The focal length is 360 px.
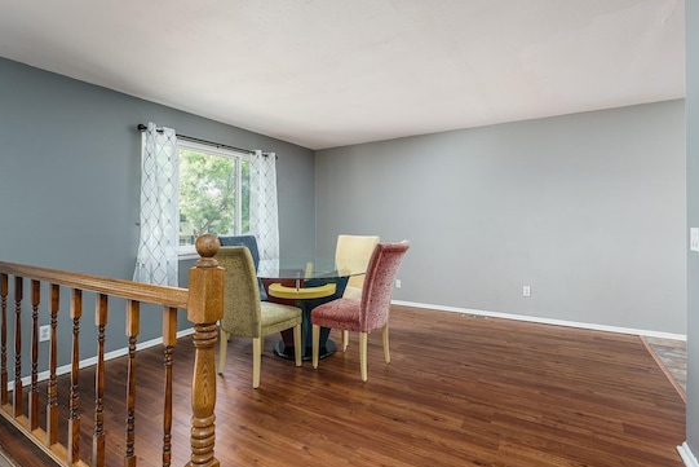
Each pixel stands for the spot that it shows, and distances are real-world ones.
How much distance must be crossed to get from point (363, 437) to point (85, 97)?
3255 millimetres

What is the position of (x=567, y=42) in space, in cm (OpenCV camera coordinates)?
(143, -126, 244)

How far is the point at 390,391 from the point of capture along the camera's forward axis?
2.51 metres

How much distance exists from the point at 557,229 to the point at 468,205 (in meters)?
1.00

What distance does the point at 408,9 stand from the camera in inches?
78.7

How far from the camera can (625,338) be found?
376cm

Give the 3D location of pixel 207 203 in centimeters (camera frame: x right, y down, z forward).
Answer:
(-160, -34, 398)

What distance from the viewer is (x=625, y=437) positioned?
6.67 feet

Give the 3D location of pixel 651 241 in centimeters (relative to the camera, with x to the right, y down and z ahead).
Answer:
(303, 7, 382)

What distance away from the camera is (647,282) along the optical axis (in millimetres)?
3842

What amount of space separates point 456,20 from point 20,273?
2698 millimetres

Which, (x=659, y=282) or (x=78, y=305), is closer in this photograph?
(x=78, y=305)

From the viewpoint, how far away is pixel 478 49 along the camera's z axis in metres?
2.50

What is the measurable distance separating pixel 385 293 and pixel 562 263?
98.0 inches

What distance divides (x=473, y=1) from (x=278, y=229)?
11.7 ft

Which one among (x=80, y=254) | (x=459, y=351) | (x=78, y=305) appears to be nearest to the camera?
(x=78, y=305)

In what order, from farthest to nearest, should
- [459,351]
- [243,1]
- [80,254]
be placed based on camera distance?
[459,351]
[80,254]
[243,1]

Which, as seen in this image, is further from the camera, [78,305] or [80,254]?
[80,254]

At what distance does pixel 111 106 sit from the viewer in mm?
3016

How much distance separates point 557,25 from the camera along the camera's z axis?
222cm

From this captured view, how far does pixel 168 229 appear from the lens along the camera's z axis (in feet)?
11.0

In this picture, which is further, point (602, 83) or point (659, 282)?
point (659, 282)

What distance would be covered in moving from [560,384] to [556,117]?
2.94 metres
